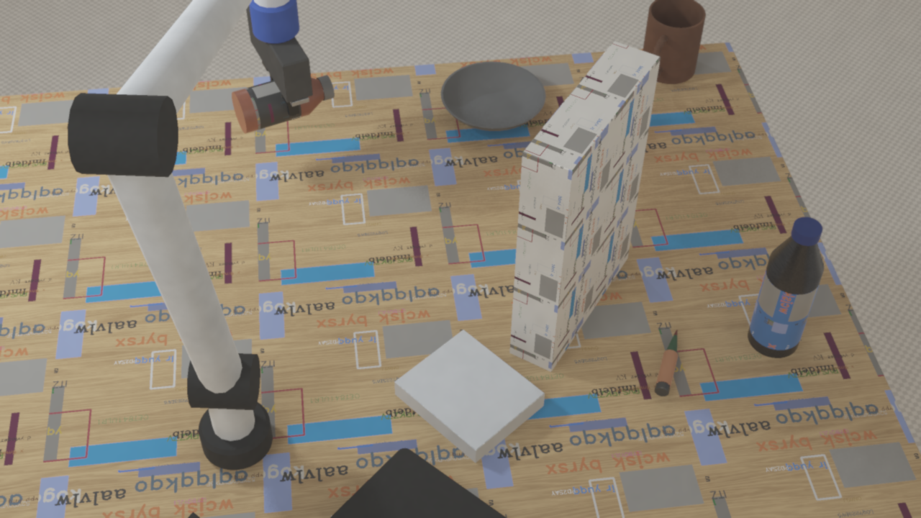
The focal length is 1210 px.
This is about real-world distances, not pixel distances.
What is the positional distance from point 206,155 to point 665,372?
0.673 meters

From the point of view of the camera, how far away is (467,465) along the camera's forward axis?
1.273m

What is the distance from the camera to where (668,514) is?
1.236 m

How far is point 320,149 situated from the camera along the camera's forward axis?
1.609 meters

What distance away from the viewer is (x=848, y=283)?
94.61 inches

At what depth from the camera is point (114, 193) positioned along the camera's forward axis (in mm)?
1547

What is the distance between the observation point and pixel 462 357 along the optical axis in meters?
1.340

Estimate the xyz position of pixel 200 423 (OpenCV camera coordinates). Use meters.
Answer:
(-0.273, 0.172, 1.266)

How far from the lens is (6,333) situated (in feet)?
4.555

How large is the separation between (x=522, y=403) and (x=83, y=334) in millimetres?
513

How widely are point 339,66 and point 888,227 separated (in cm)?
128.4

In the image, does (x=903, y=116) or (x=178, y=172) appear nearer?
(x=178, y=172)

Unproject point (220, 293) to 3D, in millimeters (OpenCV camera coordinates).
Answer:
(-284, 41, 1433)

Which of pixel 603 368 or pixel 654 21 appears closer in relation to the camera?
pixel 603 368

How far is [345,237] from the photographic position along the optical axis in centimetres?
149.8

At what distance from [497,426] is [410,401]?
0.102 m

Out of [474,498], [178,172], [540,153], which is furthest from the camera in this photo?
[178,172]

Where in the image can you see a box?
[580, 202]
